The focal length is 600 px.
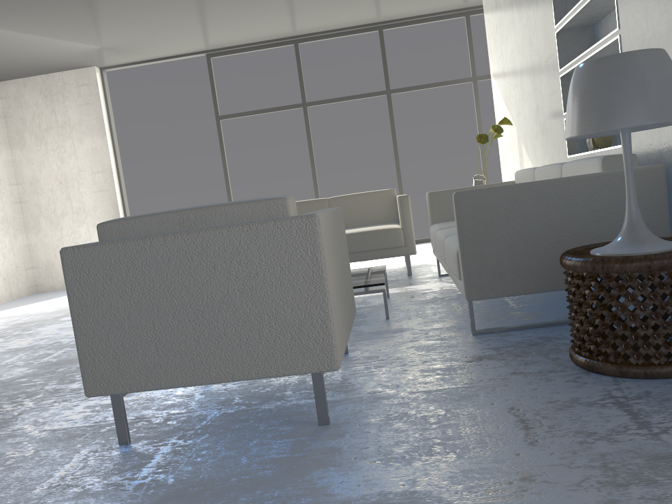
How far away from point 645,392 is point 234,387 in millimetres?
1334

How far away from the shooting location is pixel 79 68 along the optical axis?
691 centimetres

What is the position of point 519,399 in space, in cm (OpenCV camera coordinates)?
(52, 41, 169)

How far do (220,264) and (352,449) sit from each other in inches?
23.8

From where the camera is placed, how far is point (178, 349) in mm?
1699

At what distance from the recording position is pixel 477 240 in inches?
93.5

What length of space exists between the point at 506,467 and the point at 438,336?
4.07 ft

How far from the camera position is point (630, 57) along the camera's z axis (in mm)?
1701

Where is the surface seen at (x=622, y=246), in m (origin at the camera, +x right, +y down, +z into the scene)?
(0.87, -0.02, 1.83)

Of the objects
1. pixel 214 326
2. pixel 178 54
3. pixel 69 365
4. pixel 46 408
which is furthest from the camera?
pixel 178 54

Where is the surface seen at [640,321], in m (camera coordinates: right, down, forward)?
(0.86, 0.20, 1.71)

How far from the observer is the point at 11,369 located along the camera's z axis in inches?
120

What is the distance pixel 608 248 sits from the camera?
1.86 m

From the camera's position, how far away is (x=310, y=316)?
65.2 inches

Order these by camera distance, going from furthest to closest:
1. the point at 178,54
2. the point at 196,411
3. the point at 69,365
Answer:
the point at 178,54
the point at 69,365
the point at 196,411

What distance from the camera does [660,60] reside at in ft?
5.58

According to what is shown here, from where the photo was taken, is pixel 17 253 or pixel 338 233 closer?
pixel 338 233

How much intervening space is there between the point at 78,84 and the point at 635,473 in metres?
7.14

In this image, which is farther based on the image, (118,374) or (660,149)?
(660,149)

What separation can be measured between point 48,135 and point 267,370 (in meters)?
6.43

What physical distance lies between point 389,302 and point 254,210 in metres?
1.90

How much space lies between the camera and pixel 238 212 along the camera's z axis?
171cm

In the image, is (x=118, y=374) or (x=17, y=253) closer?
(x=118, y=374)
